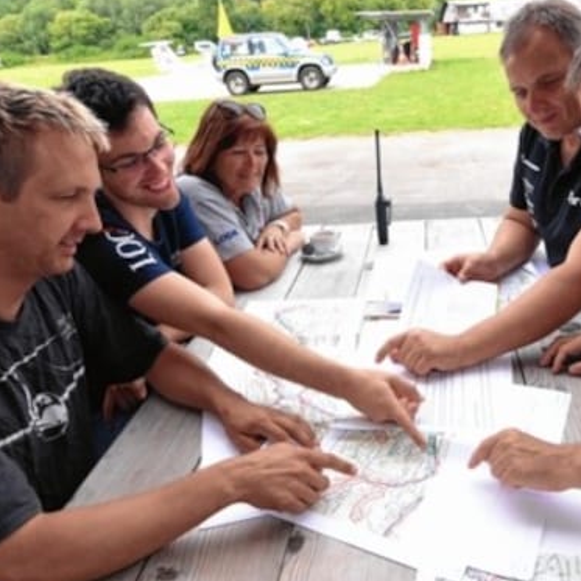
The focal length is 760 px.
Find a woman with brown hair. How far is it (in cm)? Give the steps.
Position in the image: (242, 193)
Endpoints: (217, 100), (264, 285)
Apparent span = sqrt((264 - 217)^2 + (285 - 100)^2) = 191 px
True span ≈ 56.1 cm
Distance = focal length * true span / apparent span = 760 * 56.1 / 191 = 223.2 cm
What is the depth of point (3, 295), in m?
1.15
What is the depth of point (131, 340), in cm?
136.8
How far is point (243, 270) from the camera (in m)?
1.88
